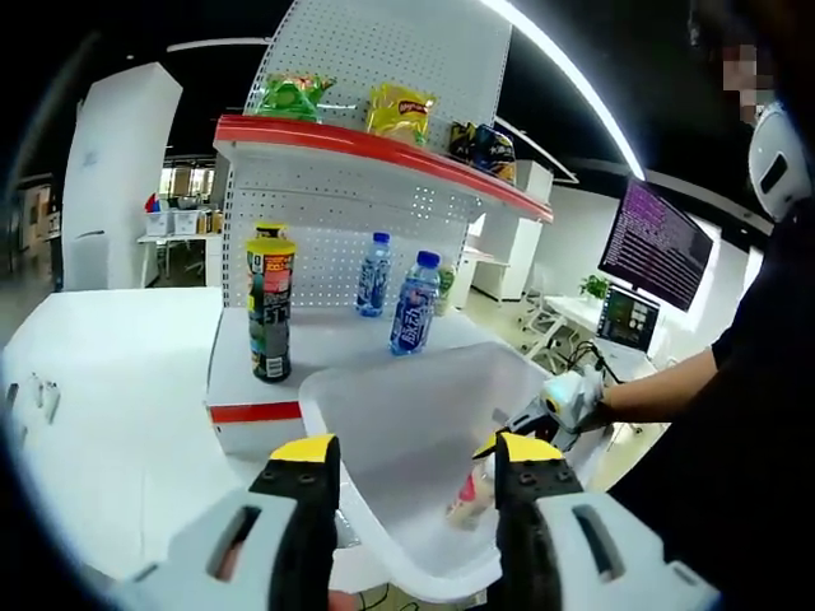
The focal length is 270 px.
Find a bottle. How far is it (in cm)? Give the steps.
Pixel: (420, 289)
Edge pixels: (399, 300), (433, 307)
Apparent size = √((433 - 399)² + (307 - 300)²) = 35 px
True size ≈ 6.1 cm
Distance from the camera = focal length × true size / apparent size = 270 × 6.1 / 35 = 47.1 cm
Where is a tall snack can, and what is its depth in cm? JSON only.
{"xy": [270, 255], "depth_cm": 28.7}
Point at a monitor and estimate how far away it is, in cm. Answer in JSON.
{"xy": [629, 317], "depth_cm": 81.8}
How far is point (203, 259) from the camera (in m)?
2.954
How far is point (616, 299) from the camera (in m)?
0.815
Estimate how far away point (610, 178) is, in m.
3.441
